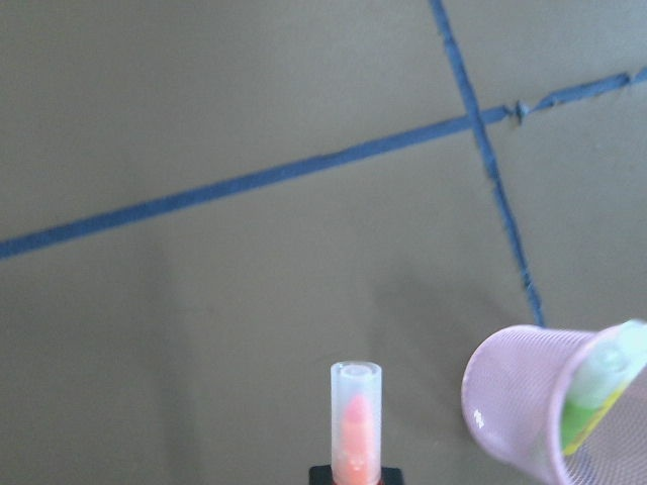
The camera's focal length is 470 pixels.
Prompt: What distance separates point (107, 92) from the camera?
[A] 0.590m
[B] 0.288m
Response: B

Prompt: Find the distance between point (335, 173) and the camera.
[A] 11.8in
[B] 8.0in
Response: A

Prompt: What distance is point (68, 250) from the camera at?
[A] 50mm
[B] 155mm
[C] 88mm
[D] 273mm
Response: D

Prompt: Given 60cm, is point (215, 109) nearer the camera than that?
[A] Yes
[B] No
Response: A

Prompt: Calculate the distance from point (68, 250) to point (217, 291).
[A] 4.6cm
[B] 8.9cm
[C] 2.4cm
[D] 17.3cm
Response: B

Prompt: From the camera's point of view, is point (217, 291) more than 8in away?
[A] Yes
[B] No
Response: A

